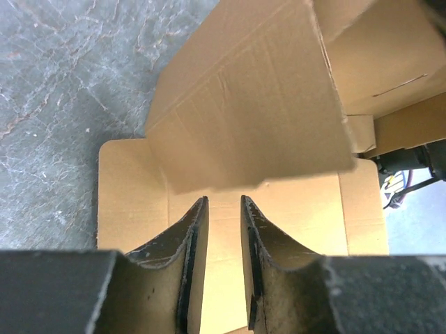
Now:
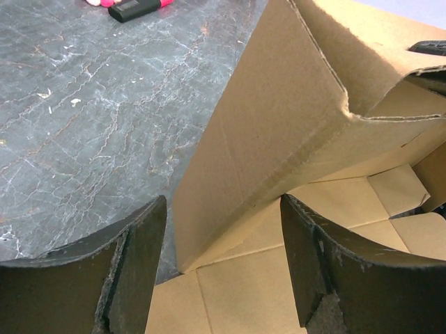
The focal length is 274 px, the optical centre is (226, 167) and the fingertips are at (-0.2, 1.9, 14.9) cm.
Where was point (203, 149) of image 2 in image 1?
[195, 46]
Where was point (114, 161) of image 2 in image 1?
[101, 27]
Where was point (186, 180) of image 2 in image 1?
[170, 72]
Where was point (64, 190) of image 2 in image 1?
[47, 43]
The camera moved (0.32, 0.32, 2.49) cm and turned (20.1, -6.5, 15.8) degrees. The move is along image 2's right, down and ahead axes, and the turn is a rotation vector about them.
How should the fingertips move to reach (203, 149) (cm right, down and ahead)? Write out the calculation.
Match in image 1: (195, 46)
Lens distortion: small
Without the rotation = (195, 46) rotated by (-20.1, 6.5, -15.8) degrees = (211, 156)
Parallax in x = 211 - 203 = 8 px, too small to triangulate
Estimated depth ~ 16.4 cm
Right of the camera = (x - centre x) * depth / focal length = (203 - 226) * 16.4 / 274 = -1.4 cm
Down from the camera = (y - centre y) * depth / focal length = (149 - 167) * 16.4 / 274 = -1.1 cm
From the fingertips = (right, down, depth) - fingertips = (-1.4, -1.1, 16.4) - (-0.2, 1.9, 14.9) = (-1.2, -3.0, 1.5) cm
Would closing now pinch that exact spot? no
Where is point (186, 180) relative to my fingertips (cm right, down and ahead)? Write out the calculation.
Match in image 1: (170, 72)
Lens distortion: small
Without the rotation = (170, 72) rotated by (-20.1, 6.5, -15.8) degrees = (194, 185)
Parallax in x = 194 - 186 = 8 px, too small to triangulate
Estimated depth ~ 19.3 cm
Right of the camera = (x - centre x) * depth / focal length = (186 - 226) * 19.3 / 274 = -2.8 cm
Down from the camera = (y - centre y) * depth / focal length = (180 - 167) * 19.3 / 274 = 0.9 cm
From the fingertips = (right, down, depth) - fingertips = (-2.8, 0.9, 19.3) - (-0.2, 1.9, 14.9) = (-2.6, -1.0, 4.4) cm
Would closing now pinch that exact spot? no
